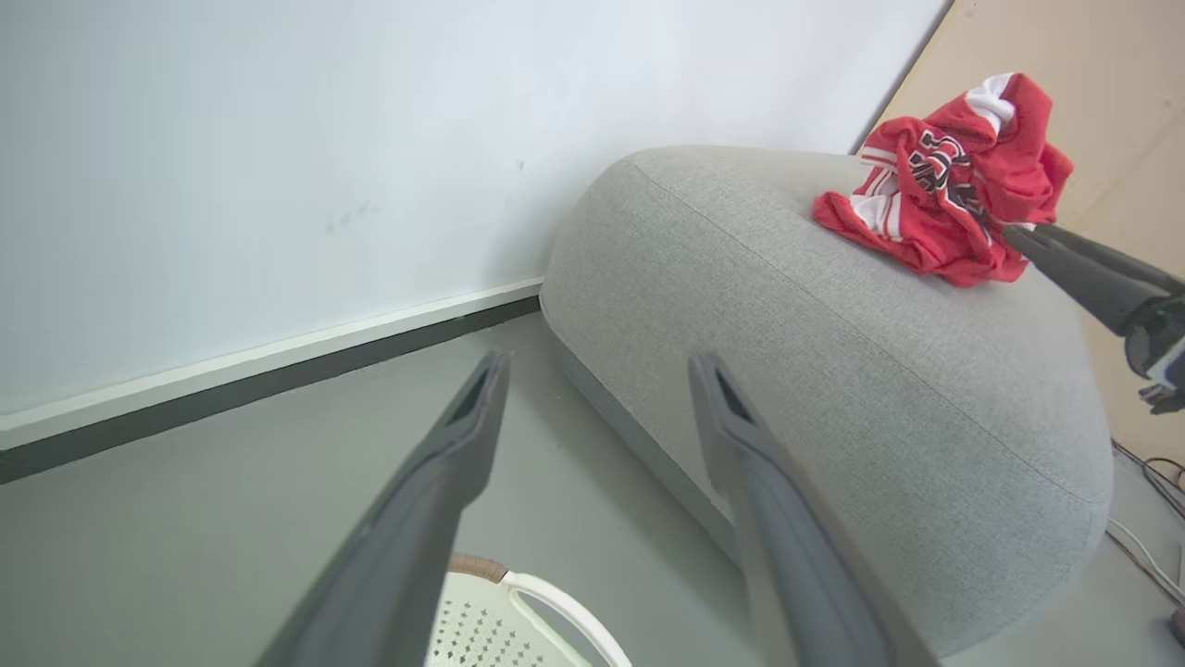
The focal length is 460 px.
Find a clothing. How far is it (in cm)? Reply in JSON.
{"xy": [968, 174], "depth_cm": 37.6}
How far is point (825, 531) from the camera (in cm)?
7.6
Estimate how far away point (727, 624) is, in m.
0.47
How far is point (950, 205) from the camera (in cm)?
37.2
